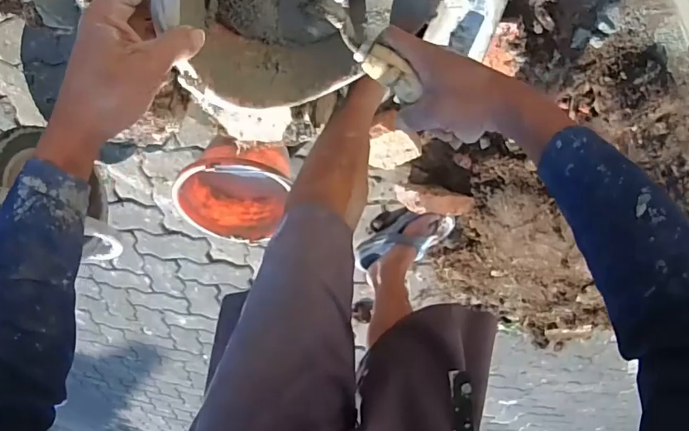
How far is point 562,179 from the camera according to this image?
0.355m

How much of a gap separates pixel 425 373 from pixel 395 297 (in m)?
0.363

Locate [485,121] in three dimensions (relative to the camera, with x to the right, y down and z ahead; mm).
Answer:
(114, -73, 393)

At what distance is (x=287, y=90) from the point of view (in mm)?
450

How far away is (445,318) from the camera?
30.02 inches

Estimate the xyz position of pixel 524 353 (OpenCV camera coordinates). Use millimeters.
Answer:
(649, 490, 1693)

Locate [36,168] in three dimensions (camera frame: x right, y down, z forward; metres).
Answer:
(-0.187, -0.027, 0.270)

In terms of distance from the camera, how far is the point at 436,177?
3.549 feet

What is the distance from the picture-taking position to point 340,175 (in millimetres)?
650

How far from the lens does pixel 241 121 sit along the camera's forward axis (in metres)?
0.724

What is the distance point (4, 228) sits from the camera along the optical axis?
0.263m

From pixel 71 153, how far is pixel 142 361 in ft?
7.096

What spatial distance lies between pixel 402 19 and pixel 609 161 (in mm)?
220

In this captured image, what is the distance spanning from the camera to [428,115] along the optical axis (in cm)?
41.6

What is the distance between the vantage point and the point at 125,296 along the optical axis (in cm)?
166.2

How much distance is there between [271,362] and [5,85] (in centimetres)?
98.9
